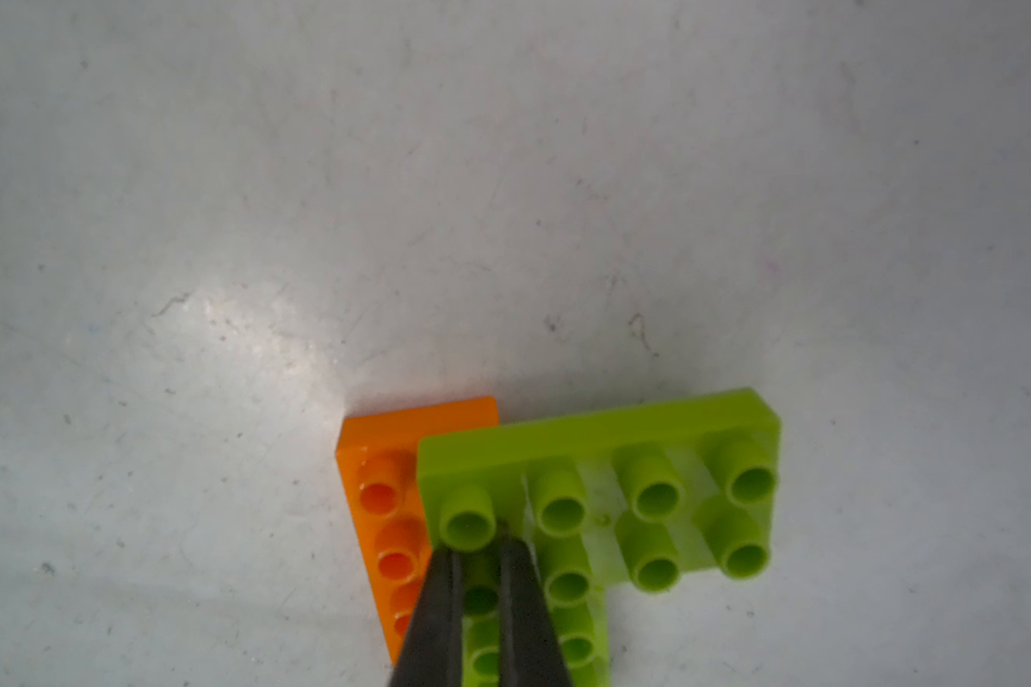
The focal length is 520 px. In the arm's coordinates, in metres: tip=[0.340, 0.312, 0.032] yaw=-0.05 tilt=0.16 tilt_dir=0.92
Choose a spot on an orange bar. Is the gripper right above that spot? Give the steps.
Orange bar: at (386, 514)
Going straight down, the gripper lands at: (487, 577)
Gap right in the picture ~ -0.018 m
Gap up in the picture ~ 0.009 m
Picture right, in the arm's axes = (cos(yaw), sin(yaw)) = (cos(-0.05), sin(-0.05)) = (0.999, -0.050)
Picture up, in the arm's axes = (-sin(yaw), cos(yaw)) = (0.050, 0.999)
Move = gap right * picture right + gap up * picture up = -0.018 * (0.999, -0.050) + 0.009 * (0.050, 0.999) = (-0.018, 0.010) m
Goal = tip + move = (0.340, 0.312) + (-0.018, 0.010) = (0.322, 0.322) m
Distance to move = sqrt((-0.018)**2 + 0.010**2) = 0.021 m
Lined up (within 0.02 m)? 0.021 >= 0.02, so no
